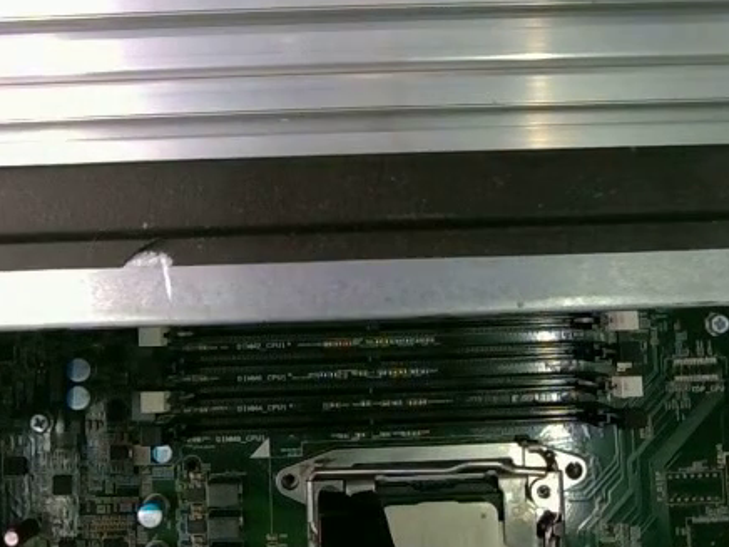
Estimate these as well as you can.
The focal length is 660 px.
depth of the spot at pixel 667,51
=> about 0.26 m
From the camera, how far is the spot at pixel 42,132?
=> about 0.24 m
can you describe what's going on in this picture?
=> it's a close view of a green circuit board with a row of long black slots and a metal-framed socket below them. the upper part of the view is taken up by ridged silvery metal bars with a dark strip running between them.
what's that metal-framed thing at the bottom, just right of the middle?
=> a cpu socket
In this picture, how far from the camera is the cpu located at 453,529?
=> about 0.21 m
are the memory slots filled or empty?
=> the memory slots look empty, with no sticks standing up in them.
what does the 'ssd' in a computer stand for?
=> solid state drive
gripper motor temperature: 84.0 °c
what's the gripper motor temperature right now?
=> 84.0 °c
